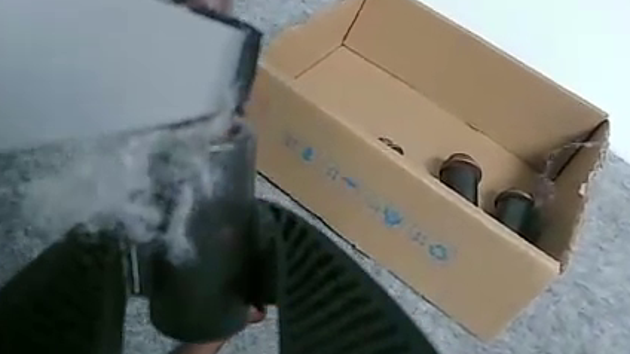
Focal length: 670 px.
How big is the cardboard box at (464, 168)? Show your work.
Real size ≈ 15.2 cm
Edge pixels: (280, 34), (572, 247)
Size in pixels = √((572 - 280)² + (247 - 34)²) = 361 px
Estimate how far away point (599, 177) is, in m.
0.405
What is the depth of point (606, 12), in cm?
41.2
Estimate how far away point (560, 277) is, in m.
0.321
